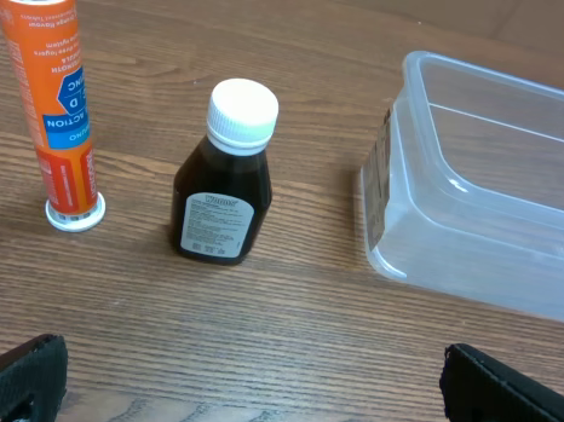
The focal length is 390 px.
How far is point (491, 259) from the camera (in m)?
0.231
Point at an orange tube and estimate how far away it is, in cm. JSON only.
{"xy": [38, 19], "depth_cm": 13.9}
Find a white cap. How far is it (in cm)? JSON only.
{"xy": [245, 103], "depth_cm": 16.4}
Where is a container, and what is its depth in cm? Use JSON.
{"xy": [462, 227], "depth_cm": 20.8}
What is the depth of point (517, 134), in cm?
29.4
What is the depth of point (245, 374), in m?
0.207
